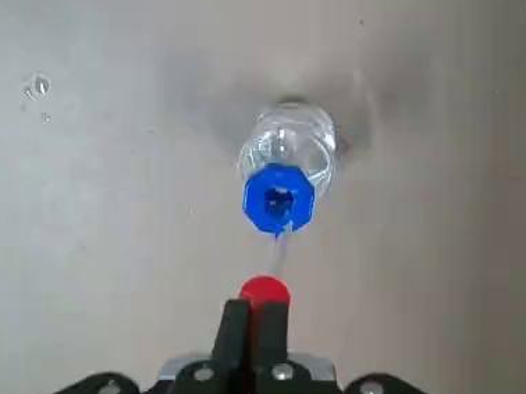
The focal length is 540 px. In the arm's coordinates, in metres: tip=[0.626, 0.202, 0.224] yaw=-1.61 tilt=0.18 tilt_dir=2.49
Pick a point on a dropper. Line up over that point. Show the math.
Dropper: pixel (266, 290)
Where the gripper would land: (294, 192)
Offset right in the picture ≈ 0.003 m
Offset up in the picture ≈ 0.011 m, ignoring height (the point only appears below the landing spot because of the viewpoint)
Picture right, in the arm's axes = (cos(yaw), sin(yaw)) = (cos(-1.61), sin(-1.61)) = (-0.039, -0.999)
Picture up, in the arm's axes = (-sin(yaw), cos(yaw)) = (0.999, -0.039)
Move = offset right · picture right + offset up · picture up = 0.003 · (-0.039, -0.999) + 0.011 · (0.999, -0.039) = (0.011, -0.003) m
New position = tip + move = (0.626, 0.202) + (0.011, -0.003) = (0.637, 0.199) m
Length of the move = √(0.011² + (-0.003)²) = 0.011 m
Already lined up (within 0.02 m)? 0.011 < 0.02, so yes
